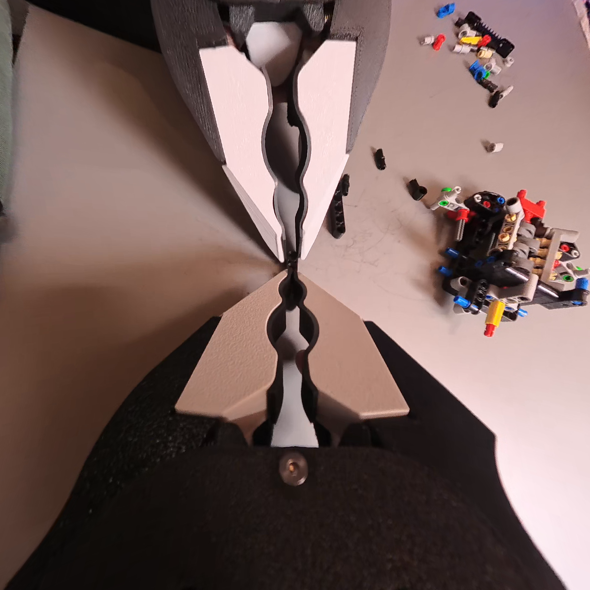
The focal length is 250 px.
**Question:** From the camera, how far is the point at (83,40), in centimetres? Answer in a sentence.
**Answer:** The distance from the camera to the point at (83,40) is 17.8 centimetres.

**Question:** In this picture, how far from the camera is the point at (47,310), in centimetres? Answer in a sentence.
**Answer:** Looking through the camera, the point at (47,310) is about 14.0 centimetres away.

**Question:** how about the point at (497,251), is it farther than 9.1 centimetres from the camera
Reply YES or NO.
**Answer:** YES

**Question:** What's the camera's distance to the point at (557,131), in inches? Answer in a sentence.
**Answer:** The camera is separated from the point at (557,131) by 9.3 inches.

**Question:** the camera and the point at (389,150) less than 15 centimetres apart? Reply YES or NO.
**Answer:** NO

